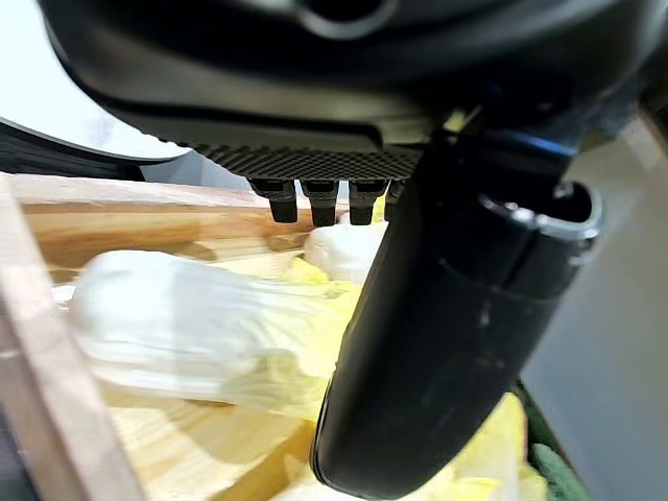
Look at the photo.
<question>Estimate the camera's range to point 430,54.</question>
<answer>0.042 m</answer>
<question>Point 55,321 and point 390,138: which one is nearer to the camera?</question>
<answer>Point 390,138</answer>
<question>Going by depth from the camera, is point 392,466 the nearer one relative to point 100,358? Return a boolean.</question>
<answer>True</answer>
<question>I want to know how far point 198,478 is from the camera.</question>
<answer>0.153 m</answer>
